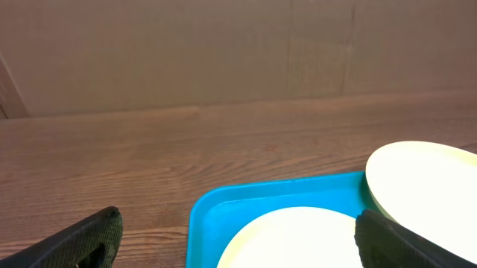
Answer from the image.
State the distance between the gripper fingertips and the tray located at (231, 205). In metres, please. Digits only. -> 0.232
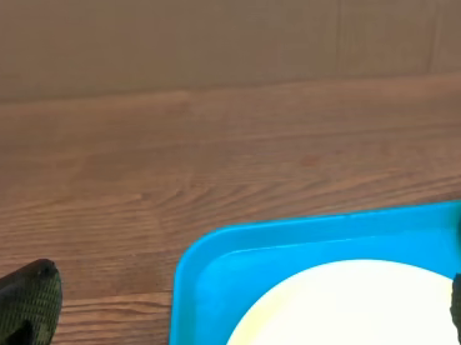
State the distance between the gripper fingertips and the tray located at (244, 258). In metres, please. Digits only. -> 0.232
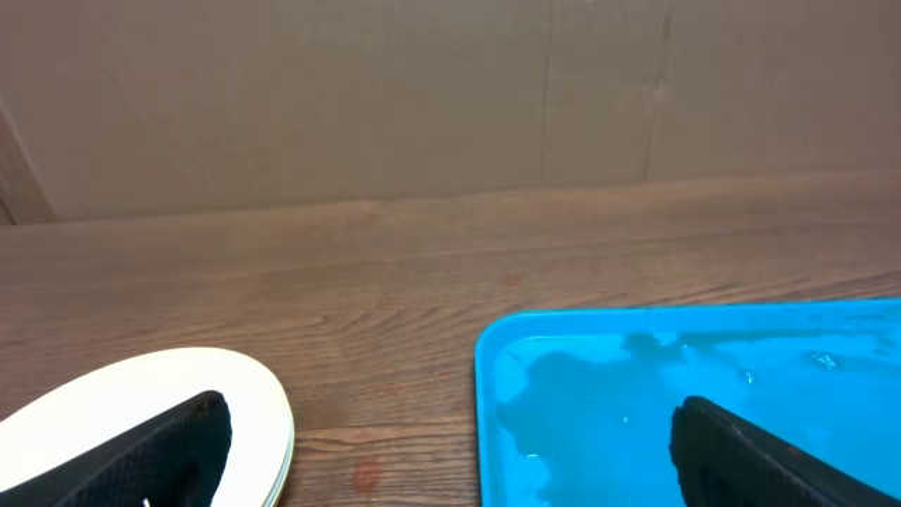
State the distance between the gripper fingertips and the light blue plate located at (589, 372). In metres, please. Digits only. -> 0.253
